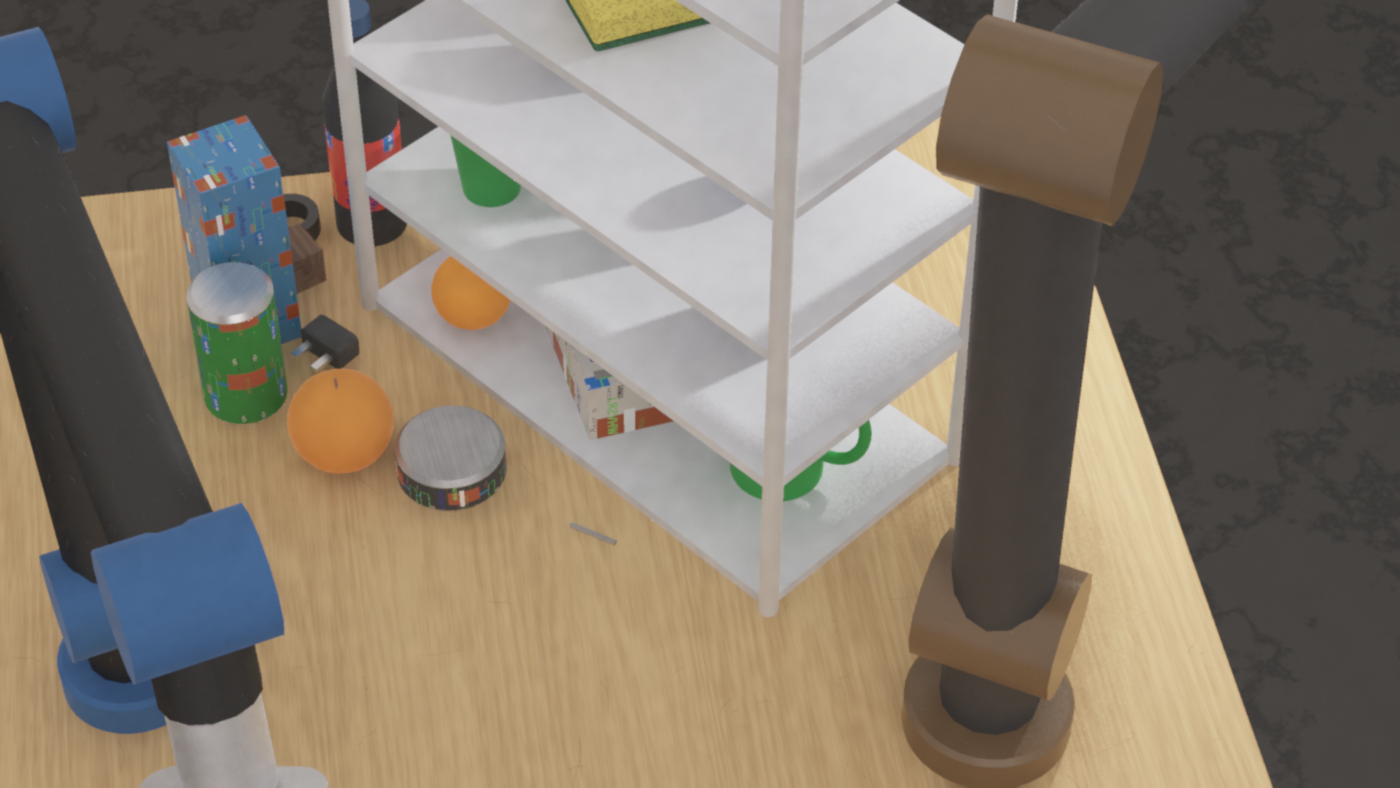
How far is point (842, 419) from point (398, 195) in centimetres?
41.1

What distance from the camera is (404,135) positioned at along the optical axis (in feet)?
12.599

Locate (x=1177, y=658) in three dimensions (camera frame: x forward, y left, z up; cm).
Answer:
(212.4, -35.1, -19.5)

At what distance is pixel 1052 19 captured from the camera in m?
4.014

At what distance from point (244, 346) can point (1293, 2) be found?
2243 millimetres

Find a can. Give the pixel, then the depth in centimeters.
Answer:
[237,343], 220.1 centimeters

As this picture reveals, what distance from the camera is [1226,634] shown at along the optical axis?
3281mm

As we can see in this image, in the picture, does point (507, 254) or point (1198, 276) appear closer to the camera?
point (507, 254)

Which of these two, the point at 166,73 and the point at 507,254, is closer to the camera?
the point at 507,254

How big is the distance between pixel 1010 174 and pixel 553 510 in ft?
2.382

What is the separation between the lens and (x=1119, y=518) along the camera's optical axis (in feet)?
7.268

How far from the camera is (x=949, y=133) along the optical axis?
1580 mm

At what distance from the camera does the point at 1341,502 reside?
341.6cm

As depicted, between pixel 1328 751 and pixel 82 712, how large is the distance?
5.225 feet

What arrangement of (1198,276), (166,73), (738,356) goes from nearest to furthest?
(738,356) → (1198,276) → (166,73)

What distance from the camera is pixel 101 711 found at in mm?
2048

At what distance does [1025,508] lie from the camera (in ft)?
6.011

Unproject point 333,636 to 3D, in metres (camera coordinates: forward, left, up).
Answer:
(2.131, 0.271, -0.179)
